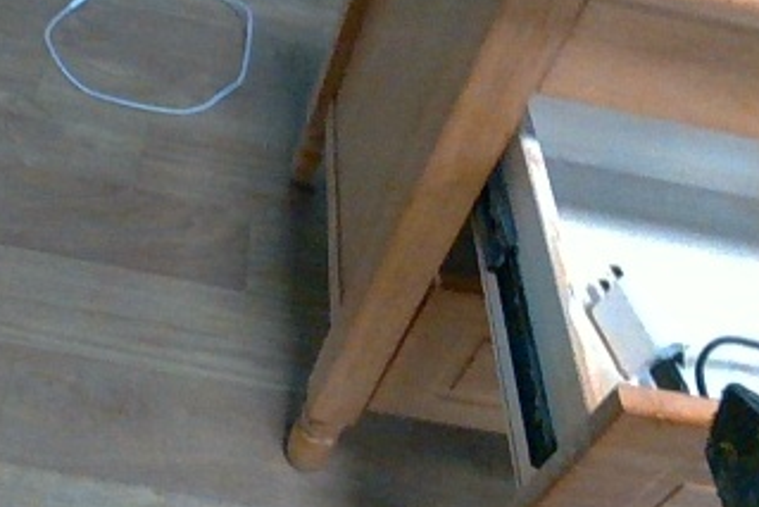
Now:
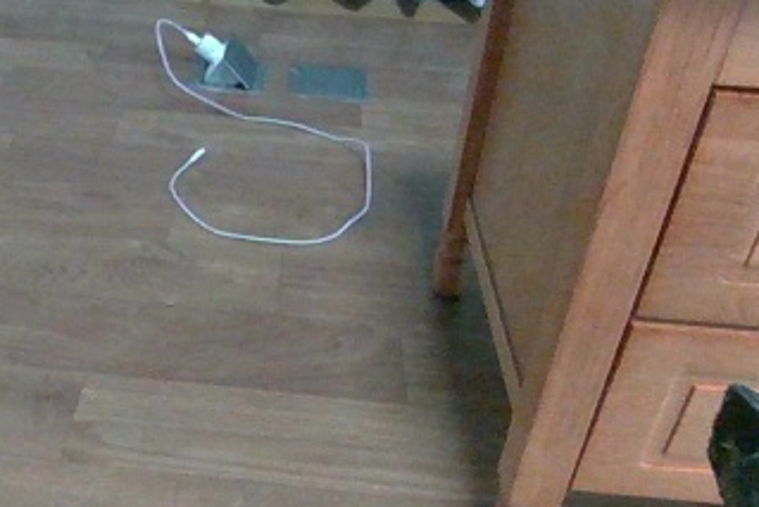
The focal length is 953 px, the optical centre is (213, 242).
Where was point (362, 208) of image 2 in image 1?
[236, 79]
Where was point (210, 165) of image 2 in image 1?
[90, 14]
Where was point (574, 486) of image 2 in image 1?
[370, 407]
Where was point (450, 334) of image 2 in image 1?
[299, 223]
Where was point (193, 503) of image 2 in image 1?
[28, 375]
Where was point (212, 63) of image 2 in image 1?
out of view
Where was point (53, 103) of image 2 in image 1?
out of view
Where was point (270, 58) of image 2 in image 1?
out of view
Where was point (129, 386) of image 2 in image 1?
out of view
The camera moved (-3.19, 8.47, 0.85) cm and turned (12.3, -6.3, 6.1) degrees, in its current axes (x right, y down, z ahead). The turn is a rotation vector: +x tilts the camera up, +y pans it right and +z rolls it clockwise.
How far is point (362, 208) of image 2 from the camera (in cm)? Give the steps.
Match in image 1: (236, 79)
Lens distortion: small
Corrected for the turn = (236, 79) rotated by (-12.3, 6.3, -6.1) degrees = (334, 277)
Disparity in y = 277 - 208 = 69 px
Pixels from centre = 277 - 242 = 35 px
Depth = (focal length * move down - pixels from centre * move ahead) / disparity = (953 * 8.47 - 35 * 0.85) / 69 = (8071.91 - 29.75) / 69 = 8042.16 / 69 = 116.6 cm
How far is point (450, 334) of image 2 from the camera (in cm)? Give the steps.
Match in image 1: (299, 223)
Lens distortion: small
Corrected for the turn = (299, 223) rotated by (-12.3, 6.3, -6.1) degrees = (417, 416)
Disparity in y = 416 - 334 = 82 px
Pixels from centre = 416 - 242 = 174 px
Depth = (focal length * move down - pixels from centre * move ahead) / disparity = (953 * 8.47 - 174 * 0.85) / 82 = (8071.91 - 147.9) / 82 = 7924.01 / 82 = 96.6 cm
